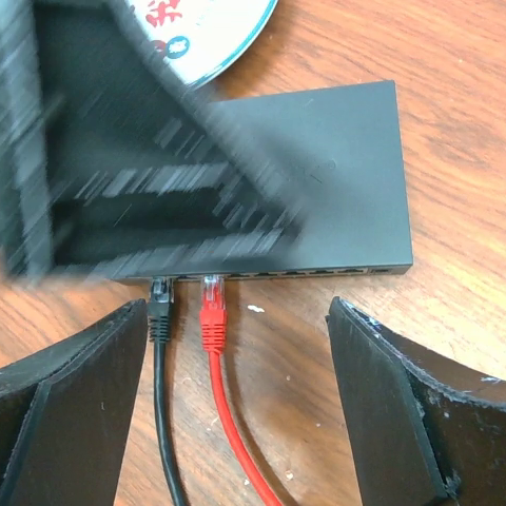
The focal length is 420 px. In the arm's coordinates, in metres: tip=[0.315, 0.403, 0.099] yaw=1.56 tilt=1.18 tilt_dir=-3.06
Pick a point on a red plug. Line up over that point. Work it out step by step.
Red plug: at (213, 308)
Spot straight below the gripper: (269, 334)
Gap right in the picture ≈ -0.025 m
Gap up in the picture ≈ 0.012 m
Picture right, in the arm's axes = (cos(yaw), sin(yaw)) = (cos(1.56), sin(1.56)) = (0.011, 1.000)
Picture up, in the arm's axes = (-sin(yaw), cos(yaw)) = (-1.000, 0.011)
Move = gap right × picture right + gap up × picture up = -0.025 × (0.011, 1.000) + 0.012 × (-1.000, 0.011) = (-0.012, -0.025) m
Target = tip + move = (0.315, 0.403) + (-0.012, -0.025) = (0.303, 0.378) m
Length of the move = √((-0.012)² + (-0.025)²) = 0.028 m
Lined up already (within 0.02 m)? 0.028 ≥ 0.02, so no
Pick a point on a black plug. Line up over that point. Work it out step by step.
Black plug: at (158, 300)
Spot straight below the gripper: (269, 334)
Gap right in the picture ≈ -0.057 m
Gap up in the picture ≈ 0.017 m
Picture right, in the arm's axes = (cos(yaw), sin(yaw)) = (cos(1.56), sin(1.56)) = (0.011, 1.000)
Picture up, in the arm's axes = (-sin(yaw), cos(yaw)) = (-1.000, 0.011)
Move = gap right × picture right + gap up × picture up = -0.057 × (0.011, 1.000) + 0.017 × (-1.000, 0.011) = (-0.018, -0.057) m
Target = tip + move = (0.315, 0.403) + (-0.018, -0.057) = (0.297, 0.346) m
Length of the move = √((-0.018)² + (-0.057)²) = 0.060 m
Lined up already (within 0.02 m)? 0.060 ≥ 0.02, so no
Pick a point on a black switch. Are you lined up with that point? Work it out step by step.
Black switch: at (326, 179)
Spot straight below the gripper: (269, 334)
Gap right in the picture ≈ 0.036 m
Gap up in the picture ≈ 0.074 m
Picture right, in the arm's axes = (cos(yaw), sin(yaw)) = (cos(1.56), sin(1.56)) = (0.011, 1.000)
Picture up, in the arm's axes = (-sin(yaw), cos(yaw)) = (-1.000, 0.011)
Move = gap right × picture right + gap up × picture up = 0.036 × (0.011, 1.000) + 0.074 × (-1.000, 0.011) = (-0.074, 0.037) m
Target = tip + move = (0.315, 0.403) + (-0.074, 0.037) = (0.241, 0.440) m
Length of the move = √((-0.074)² + 0.037²) = 0.083 m
Lined up (within 0.02 m)? 0.083 ≥ 0.02, so no
